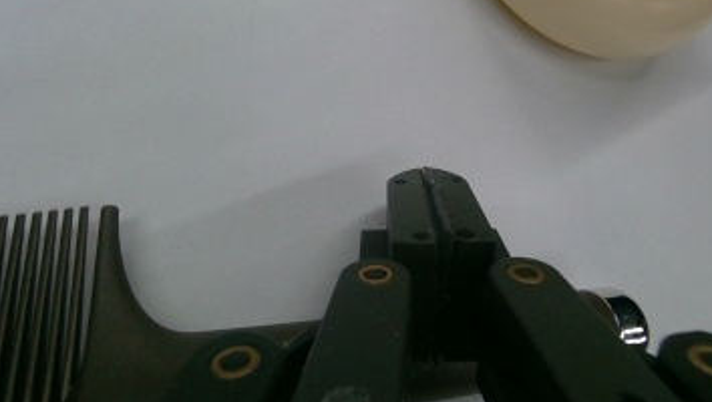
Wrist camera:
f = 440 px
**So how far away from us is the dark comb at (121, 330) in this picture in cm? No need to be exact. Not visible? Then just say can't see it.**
8 cm or so.

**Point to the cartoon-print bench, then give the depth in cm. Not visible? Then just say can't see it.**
can't see it

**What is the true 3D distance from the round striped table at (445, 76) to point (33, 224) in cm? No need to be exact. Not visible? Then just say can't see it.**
can't see it

